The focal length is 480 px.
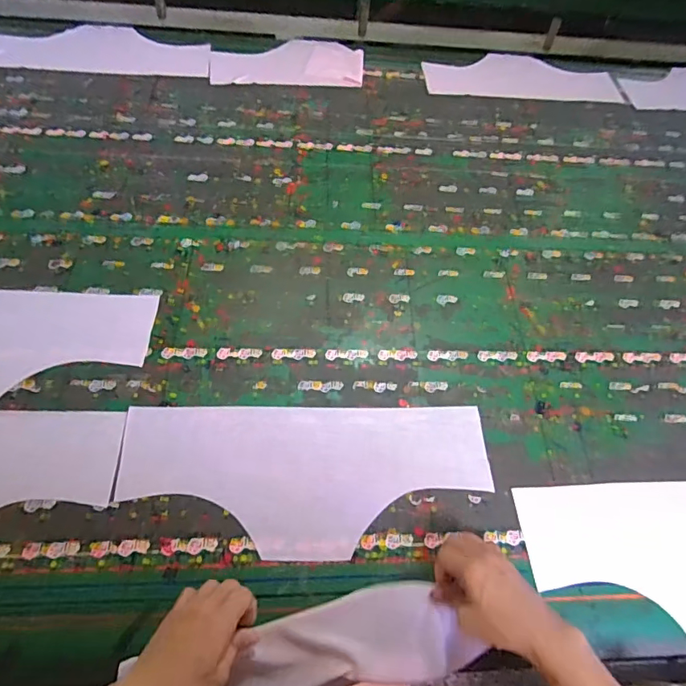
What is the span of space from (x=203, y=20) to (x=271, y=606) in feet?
4.00

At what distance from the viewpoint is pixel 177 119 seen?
93.5 centimetres

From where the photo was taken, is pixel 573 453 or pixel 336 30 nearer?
pixel 573 453

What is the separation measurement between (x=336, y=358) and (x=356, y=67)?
748 millimetres

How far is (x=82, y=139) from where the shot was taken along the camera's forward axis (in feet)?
2.89

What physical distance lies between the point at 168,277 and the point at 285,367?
24.1 cm

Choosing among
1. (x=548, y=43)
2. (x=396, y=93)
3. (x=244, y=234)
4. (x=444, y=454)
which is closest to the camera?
(x=444, y=454)

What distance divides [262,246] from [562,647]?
64.9 centimetres

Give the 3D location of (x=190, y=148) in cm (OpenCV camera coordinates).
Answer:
(-28.6, -36.6, 89.5)

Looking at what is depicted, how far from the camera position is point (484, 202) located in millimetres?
875

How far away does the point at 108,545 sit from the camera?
53.9 centimetres

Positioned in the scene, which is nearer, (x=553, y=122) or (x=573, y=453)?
(x=573, y=453)

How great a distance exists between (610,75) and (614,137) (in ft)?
0.86

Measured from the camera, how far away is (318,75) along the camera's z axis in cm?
103.9

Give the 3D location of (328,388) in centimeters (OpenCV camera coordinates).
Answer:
(-2.0, 6.3, 66.3)

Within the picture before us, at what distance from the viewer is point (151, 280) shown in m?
0.73

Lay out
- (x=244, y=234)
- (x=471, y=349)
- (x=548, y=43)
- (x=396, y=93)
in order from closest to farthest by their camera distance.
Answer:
(x=471, y=349) → (x=244, y=234) → (x=396, y=93) → (x=548, y=43)

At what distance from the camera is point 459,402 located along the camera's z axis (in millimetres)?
667

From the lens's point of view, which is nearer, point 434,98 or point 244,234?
point 244,234

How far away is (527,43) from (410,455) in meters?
1.08

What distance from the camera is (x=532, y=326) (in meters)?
0.75

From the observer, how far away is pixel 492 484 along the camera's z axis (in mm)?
610

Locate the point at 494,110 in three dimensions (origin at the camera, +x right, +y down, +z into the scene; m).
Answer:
(0.327, -0.503, 1.029)
